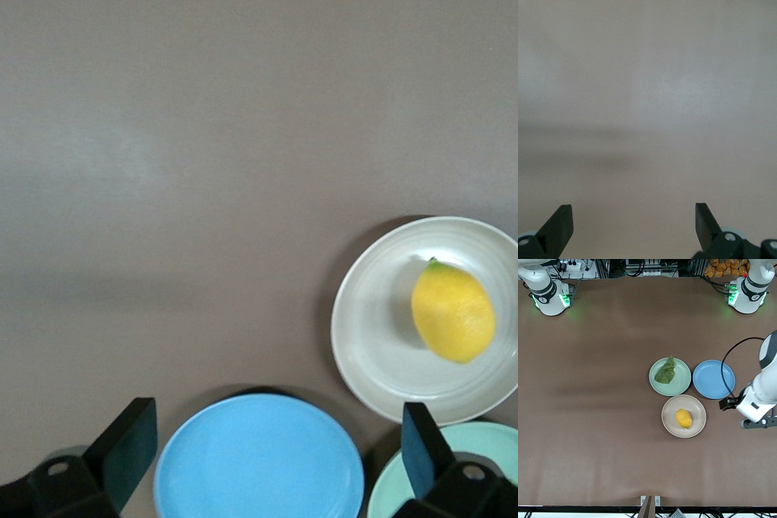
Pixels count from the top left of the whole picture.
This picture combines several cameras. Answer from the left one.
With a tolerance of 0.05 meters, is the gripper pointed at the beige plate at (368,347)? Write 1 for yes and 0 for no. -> 0
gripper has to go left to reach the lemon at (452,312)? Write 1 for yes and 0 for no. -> 0
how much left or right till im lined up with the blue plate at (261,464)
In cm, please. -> Left: 3.4 centimeters.
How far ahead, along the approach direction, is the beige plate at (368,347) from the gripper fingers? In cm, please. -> 22.7 centimeters.
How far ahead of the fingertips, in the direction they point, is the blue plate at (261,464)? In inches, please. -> 9.1 inches.
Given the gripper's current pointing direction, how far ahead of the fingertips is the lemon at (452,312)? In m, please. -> 0.172 meters.
